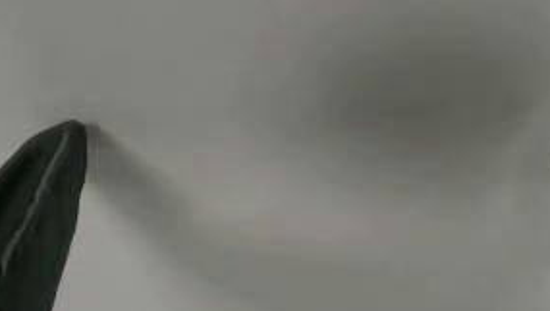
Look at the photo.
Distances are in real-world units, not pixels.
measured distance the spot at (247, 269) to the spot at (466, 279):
7.5 cm
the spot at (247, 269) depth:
18.4 cm
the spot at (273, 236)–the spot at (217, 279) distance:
2.7 cm
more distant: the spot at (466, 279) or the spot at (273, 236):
The spot at (466, 279)
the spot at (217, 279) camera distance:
18.7 cm
